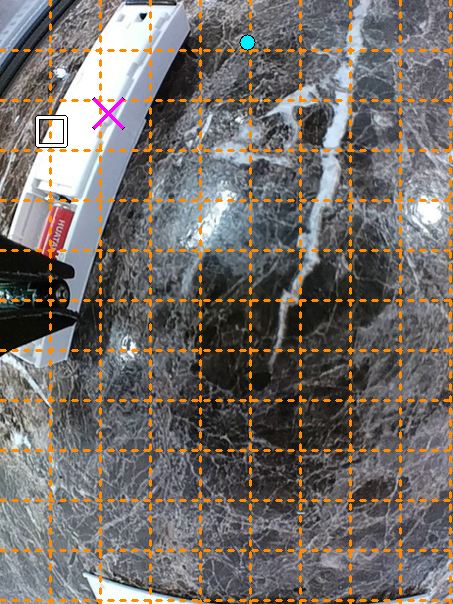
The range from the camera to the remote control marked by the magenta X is 0.096 meters.
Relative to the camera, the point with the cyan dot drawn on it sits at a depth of 0.104 meters.
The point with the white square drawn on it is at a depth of 0.100 meters.
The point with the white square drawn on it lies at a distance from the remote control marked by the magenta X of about 0.026 meters.
